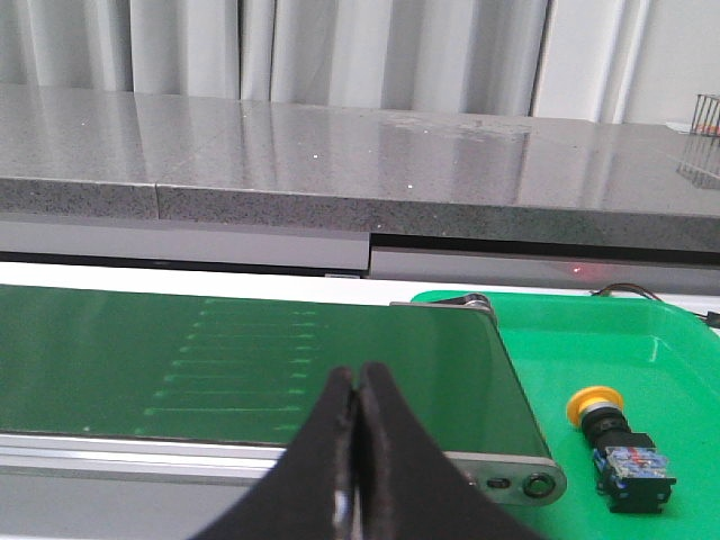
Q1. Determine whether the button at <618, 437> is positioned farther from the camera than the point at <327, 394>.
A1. yes

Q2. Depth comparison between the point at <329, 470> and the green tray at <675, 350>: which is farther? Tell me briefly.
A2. The green tray at <675, 350> is farther.

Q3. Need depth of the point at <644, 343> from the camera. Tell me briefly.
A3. Somewhere near 51.3 centimetres.

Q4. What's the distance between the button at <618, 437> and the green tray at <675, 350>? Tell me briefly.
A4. ~19.0 centimetres

